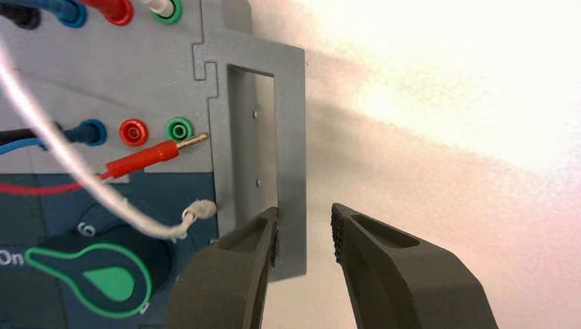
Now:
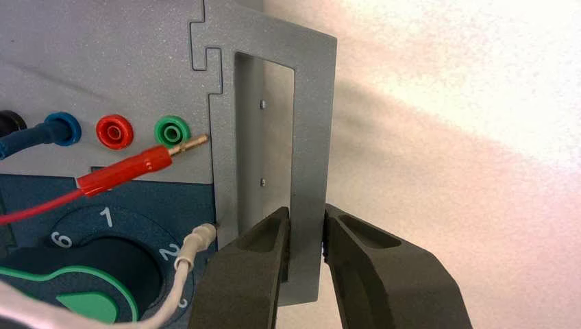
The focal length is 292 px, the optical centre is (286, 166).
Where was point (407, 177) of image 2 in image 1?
[394, 186]
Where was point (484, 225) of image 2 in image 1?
[478, 230]
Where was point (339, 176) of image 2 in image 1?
[327, 188]
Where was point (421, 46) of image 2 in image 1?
[392, 60]
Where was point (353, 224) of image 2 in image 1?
on the gripper
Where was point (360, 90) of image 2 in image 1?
[339, 104]
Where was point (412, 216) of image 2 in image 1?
[404, 224]
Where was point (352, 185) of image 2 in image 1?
[341, 196]
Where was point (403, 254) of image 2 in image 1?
on the gripper
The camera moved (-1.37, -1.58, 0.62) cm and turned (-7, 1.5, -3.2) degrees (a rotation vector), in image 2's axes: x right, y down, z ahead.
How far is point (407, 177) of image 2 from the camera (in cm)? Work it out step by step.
Match in image 1: (394, 186)
Lens distortion: small
Without the rotation = (394, 186) rotated by (7, -1.5, 3.2) degrees = (385, 156)
Disparity in x = 385 - 407 = -22 px
Pixels from centre = 385 - 286 = 99 px
Depth = (focal length * move right - pixels from centre * move ahead) / disparity = (292 * (-1.37) - 99 * 0.62) / (-22) = (-400.04 - 61.38) / (-22) = -461.42 / (-22) = 21.0 cm
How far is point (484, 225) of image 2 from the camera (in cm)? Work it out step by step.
Match in image 1: (478, 230)
Lens distortion: small
Without the rotation = (478, 230) rotated by (7, -1.5, 3.2) degrees = (461, 203)
Disparity in x = 461 - 484 = -23 px
Pixels from centre = 461 - 286 = 175 px
Depth = (focal length * move right - pixels from centre * move ahead) / disparity = (292 * (-1.37) - 175 * 0.62) / (-23) = (-400.04 - 108.5) / (-23) = -508.54 / (-23) = 22.1 cm
